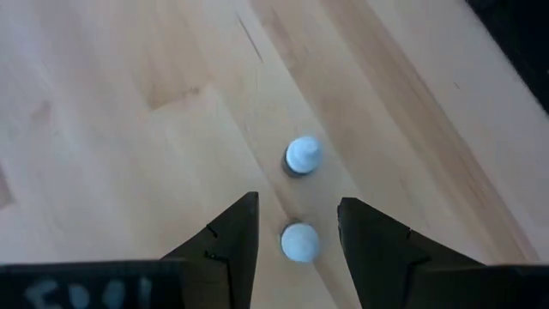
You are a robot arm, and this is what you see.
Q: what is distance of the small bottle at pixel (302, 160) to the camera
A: 13.3 cm.
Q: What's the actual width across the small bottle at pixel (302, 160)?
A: 1.9 cm.
